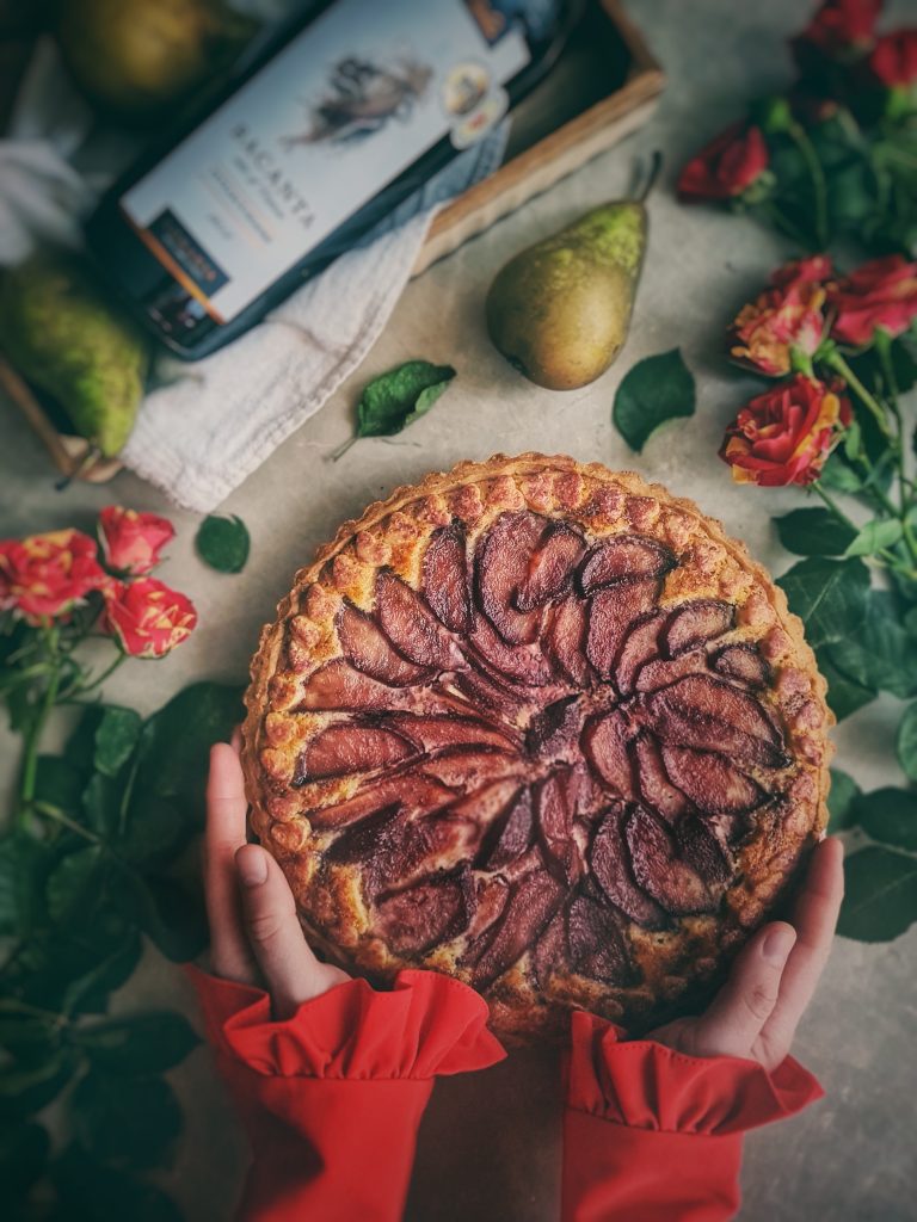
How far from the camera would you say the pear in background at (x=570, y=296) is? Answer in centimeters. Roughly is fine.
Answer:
About 59 cm.
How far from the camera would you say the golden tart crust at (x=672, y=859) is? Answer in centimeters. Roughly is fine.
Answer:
About 56 cm.
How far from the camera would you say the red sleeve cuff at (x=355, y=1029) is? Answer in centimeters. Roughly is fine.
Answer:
About 54 cm.
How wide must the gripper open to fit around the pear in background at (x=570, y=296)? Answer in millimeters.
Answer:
About 64 mm.
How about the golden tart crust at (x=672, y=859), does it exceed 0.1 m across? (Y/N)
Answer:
Y.
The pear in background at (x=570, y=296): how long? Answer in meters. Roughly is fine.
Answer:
About 0.11 m.
